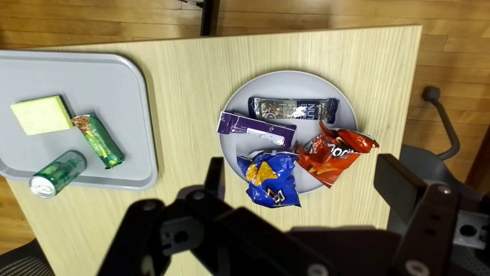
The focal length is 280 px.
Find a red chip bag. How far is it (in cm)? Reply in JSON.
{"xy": [335, 148], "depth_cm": 46.0}
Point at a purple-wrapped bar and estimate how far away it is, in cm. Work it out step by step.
Pixel: (234, 124)
Edge pixels: (218, 122), (293, 137)
Apparent size = sqrt((293 - 218)^2 + (137 - 122)^2) = 76 px
Physical size: about 14.4 cm
Depth = focal length * physical size / apparent size = 280 * 14.4 / 76 = 53.1 cm
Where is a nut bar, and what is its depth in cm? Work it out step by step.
Pixel: (266, 108)
Edge pixels: (248, 109), (336, 111)
Apparent size = sqrt((336 - 248)^2 + (111 - 109)^2) = 88 px
Physical size: about 15.9 cm
Depth = focal length * physical size / apparent size = 280 * 15.9 / 88 = 50.6 cm
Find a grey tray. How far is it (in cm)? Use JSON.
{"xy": [96, 79], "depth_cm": 54.8}
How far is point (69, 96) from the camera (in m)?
0.572
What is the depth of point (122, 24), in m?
1.213
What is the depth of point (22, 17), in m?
1.251
